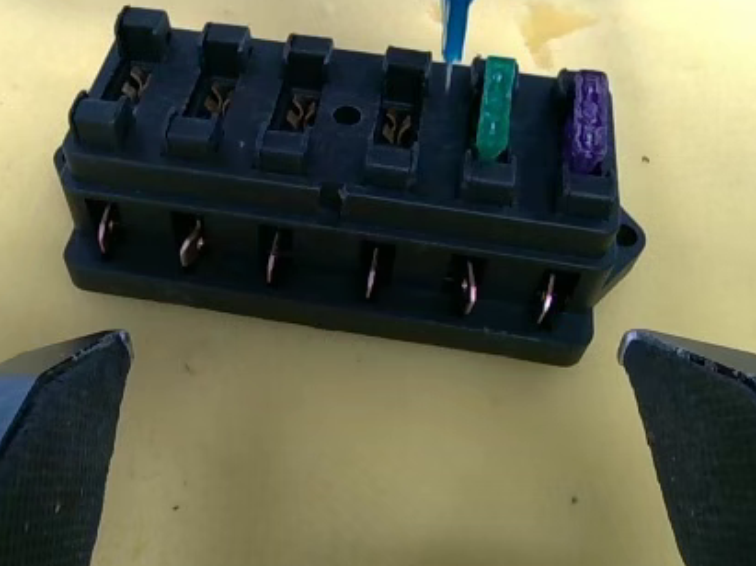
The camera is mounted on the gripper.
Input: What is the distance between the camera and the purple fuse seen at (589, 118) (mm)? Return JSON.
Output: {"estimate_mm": 118}
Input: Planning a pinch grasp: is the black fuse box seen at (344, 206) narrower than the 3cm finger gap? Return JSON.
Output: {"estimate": false}
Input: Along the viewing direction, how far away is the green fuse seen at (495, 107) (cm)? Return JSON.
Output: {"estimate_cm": 11.7}
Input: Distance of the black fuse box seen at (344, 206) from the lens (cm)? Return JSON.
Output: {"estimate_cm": 11.7}
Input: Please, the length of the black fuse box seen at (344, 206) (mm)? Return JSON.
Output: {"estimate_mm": 102}
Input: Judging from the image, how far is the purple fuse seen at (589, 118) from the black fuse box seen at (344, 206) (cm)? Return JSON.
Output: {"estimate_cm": 4.3}
